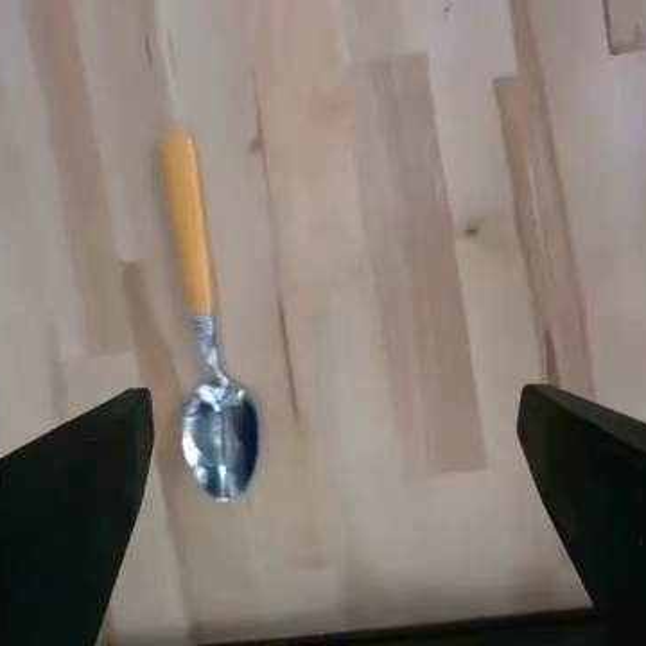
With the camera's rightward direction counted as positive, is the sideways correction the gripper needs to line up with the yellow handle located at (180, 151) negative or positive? Negative.
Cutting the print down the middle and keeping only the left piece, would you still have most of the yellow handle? Yes.
